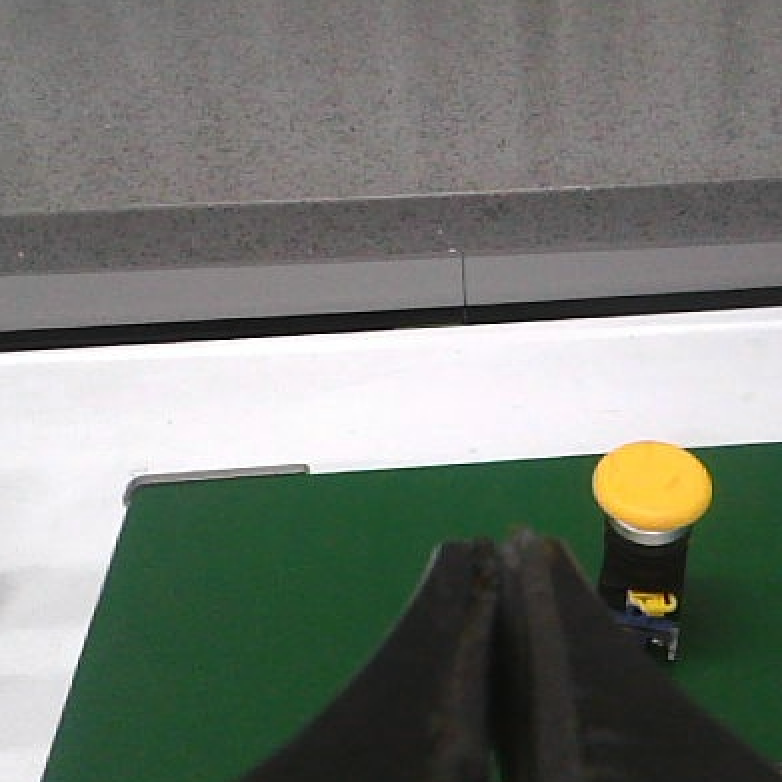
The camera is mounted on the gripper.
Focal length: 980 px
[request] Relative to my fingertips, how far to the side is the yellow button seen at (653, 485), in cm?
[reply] 5 cm to the right
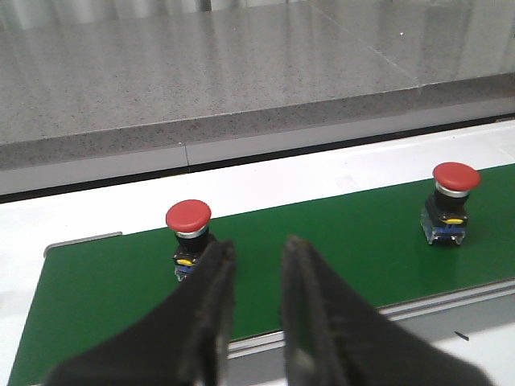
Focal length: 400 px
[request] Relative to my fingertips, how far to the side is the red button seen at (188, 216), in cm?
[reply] 5 cm to the left
